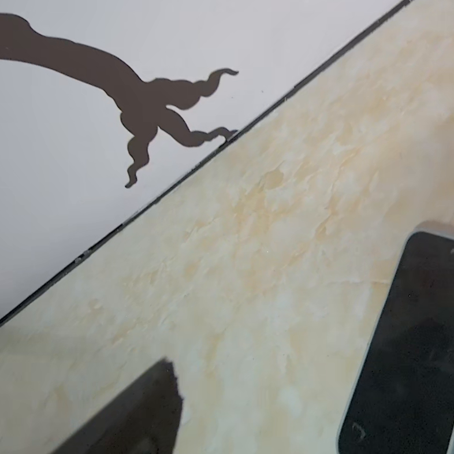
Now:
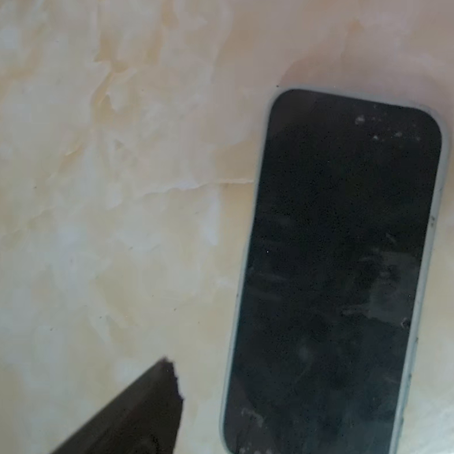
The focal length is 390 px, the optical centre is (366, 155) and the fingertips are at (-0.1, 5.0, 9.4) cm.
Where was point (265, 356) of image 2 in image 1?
[374, 388]
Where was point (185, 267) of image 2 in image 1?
[340, 329]
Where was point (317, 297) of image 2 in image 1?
[413, 353]
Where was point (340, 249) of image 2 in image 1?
[431, 325]
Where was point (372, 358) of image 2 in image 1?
[440, 400]
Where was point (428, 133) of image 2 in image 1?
out of view
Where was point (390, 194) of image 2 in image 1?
out of view
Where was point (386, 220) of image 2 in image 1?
out of view
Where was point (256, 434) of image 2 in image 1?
[358, 443]
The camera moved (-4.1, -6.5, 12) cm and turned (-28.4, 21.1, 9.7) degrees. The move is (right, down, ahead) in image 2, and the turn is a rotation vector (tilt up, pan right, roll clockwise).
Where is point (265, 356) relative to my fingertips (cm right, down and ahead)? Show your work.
Same point in image 1: (374, 388)
Lens distortion: small
Corrected for the turn = (374, 388) rotated by (28.4, -21.1, -9.7) degrees = (253, 183)
Disparity in y = 183 − 356 = -173 px
Pixels from centre = 183 − 155 = 28 px
Depth = (focal length × move down − pixels from centre × move ahead) / disparity = (390 × (-6.5) − 28 × 12) / (-173) = (-2535 − 336) / (-173) = -2871 / (-173) = 16.6 cm
Right of the camera ≈ -4.3 cm
Down from the camera ≈ 8.1 cm
From the fingertips = (right, down, depth) − fingertips = (-4.3, 8.1, 16.6) − (-0.1, 5.0, 9.4) = (-4.2, 3.1, 7.2) cm
Would closing now pinch that exact spot? no
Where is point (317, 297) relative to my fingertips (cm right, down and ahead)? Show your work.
Same point in image 1: (413, 353)
Lens distortion: small
Corrected for the turn = (413, 353) rotated by (28.4, -21.1, -9.7) degrees = (282, 147)
Disparity in y = 147 − 297 = -150 px
Pixels from centre = 147 − 155 = -8 px
Depth = (focal length × move down − pixels from centre × move ahead) / disparity = (390 × (-6.5) − (-8) × 12) / (-150) = (-2535 − (-96)) / (-150) = -2439 / (-150) = 16.3 cm
Right of the camera ≈ -2.0 cm
Down from the camera ≈ 5.6 cm
From the fingertips = (right, down, depth) − fingertips = (-2.0, 5.6, 16.3) − (-0.1, 5.0, 9.4) = (-1.9, 0.6, 6.9) cm
Would closing now pinch that exact spot? no
